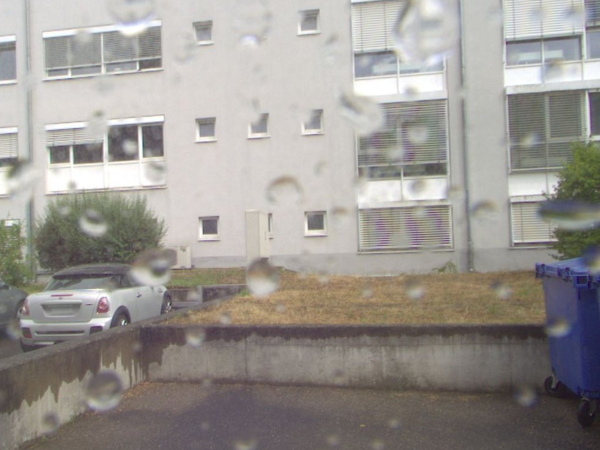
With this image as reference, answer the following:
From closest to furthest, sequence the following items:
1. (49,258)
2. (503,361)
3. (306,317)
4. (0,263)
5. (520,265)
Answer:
(503,361) < (306,317) < (49,258) < (0,263) < (520,265)

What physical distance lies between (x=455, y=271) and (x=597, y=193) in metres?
4.04

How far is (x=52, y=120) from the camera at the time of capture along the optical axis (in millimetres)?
19048

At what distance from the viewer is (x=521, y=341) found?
629cm

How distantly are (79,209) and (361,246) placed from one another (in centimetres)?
870

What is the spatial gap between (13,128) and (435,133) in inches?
572

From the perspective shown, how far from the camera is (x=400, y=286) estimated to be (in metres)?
13.7

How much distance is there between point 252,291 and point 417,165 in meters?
8.69

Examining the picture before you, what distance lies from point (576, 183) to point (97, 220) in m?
11.1

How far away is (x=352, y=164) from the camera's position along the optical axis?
1894 cm

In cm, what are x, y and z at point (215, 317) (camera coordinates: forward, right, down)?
(797, -116, 122)

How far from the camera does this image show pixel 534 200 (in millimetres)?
18724

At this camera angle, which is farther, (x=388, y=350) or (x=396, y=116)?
(x=396, y=116)

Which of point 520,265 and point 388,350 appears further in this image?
point 520,265

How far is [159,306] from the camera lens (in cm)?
1083

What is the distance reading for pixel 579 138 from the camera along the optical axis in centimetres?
1902

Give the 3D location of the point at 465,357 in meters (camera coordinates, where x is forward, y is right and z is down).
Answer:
(6.32, 1.64, 1.30)

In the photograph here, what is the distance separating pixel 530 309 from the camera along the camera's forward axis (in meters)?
8.38

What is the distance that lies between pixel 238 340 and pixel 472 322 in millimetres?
2572

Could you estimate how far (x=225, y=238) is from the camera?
1885 centimetres

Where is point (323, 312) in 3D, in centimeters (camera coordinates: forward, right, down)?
(826, 31, 116)

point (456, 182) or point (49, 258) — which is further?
point (456, 182)

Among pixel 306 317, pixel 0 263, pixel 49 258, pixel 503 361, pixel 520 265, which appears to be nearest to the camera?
pixel 503 361
